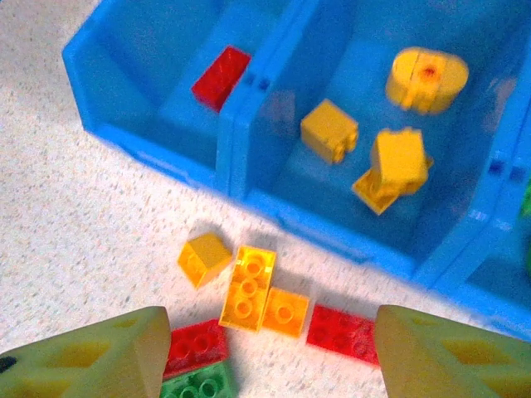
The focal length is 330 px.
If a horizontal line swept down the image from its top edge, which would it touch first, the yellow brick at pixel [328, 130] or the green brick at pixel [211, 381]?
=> The yellow brick.
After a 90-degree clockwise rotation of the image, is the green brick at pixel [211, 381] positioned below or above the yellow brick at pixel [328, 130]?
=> Above.
